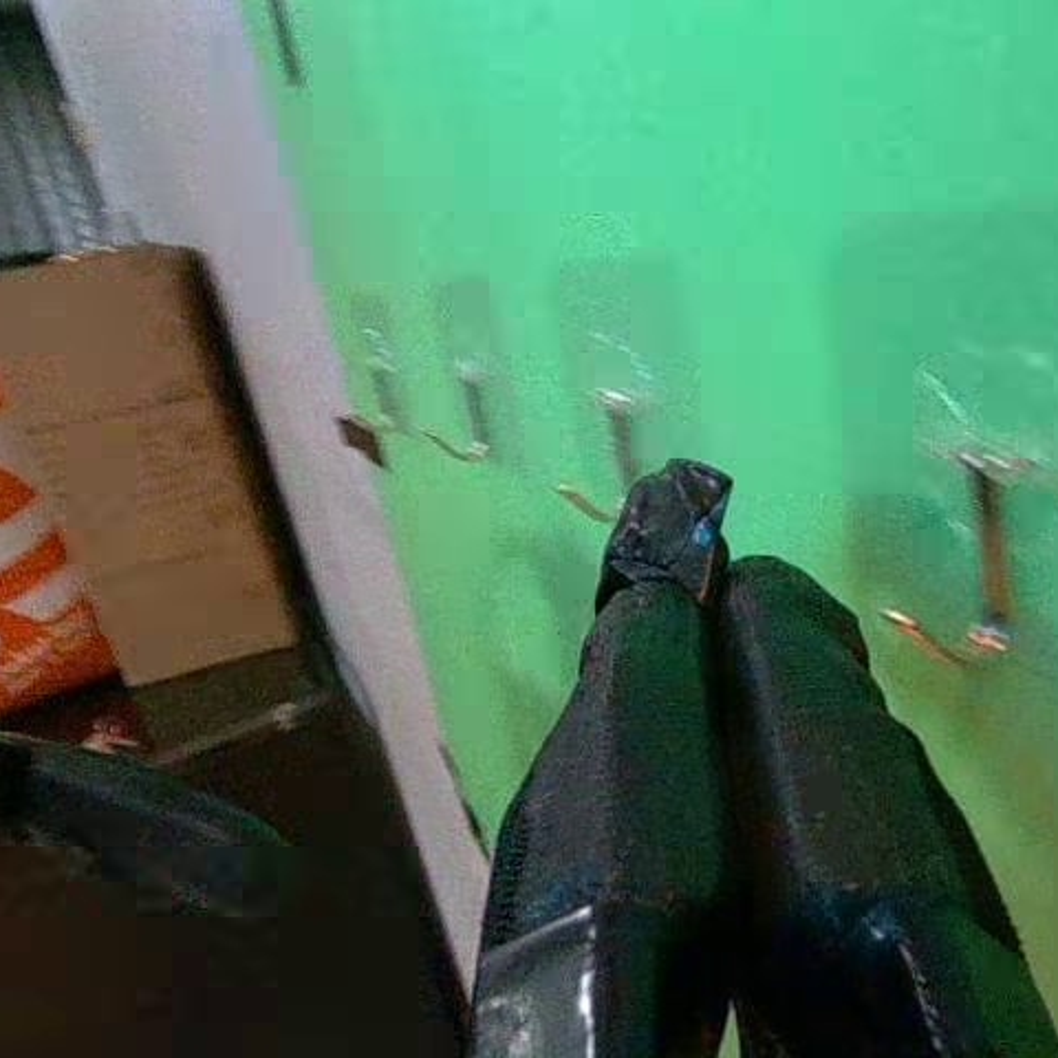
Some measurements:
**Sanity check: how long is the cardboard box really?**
39.4 cm

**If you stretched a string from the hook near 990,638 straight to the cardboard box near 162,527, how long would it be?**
87.3 cm

